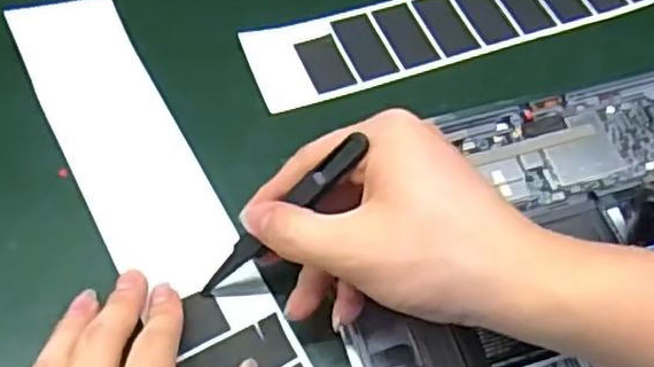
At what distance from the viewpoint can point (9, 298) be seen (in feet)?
1.13

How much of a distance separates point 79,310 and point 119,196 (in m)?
0.06

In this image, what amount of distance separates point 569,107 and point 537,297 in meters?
0.16

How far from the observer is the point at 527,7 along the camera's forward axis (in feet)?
1.48

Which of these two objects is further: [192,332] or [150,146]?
[150,146]

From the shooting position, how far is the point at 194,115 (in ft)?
1.31

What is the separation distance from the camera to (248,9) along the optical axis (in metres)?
0.45

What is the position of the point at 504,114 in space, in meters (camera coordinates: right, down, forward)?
(0.094, -0.037, 0.388)

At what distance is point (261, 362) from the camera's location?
0.33 meters

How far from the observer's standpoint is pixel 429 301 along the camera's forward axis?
273 mm

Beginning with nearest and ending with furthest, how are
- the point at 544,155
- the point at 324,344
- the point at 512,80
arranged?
the point at 324,344 → the point at 544,155 → the point at 512,80

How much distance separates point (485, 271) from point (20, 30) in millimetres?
284

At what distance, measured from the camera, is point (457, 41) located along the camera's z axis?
17.15 inches

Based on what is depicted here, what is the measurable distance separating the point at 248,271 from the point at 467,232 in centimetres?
12.4

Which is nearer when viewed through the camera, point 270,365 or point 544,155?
point 270,365

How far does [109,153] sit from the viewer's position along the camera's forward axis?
1.272ft

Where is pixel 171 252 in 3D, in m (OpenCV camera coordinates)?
(-0.074, 0.033, 0.360)

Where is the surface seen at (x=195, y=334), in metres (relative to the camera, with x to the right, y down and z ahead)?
(-0.059, 0.068, 0.338)

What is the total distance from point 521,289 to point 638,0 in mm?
274

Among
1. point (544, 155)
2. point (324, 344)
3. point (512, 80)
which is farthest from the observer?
point (512, 80)

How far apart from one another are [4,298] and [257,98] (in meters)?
0.16

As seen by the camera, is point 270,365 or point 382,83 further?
point 382,83

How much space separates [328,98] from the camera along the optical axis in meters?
0.41
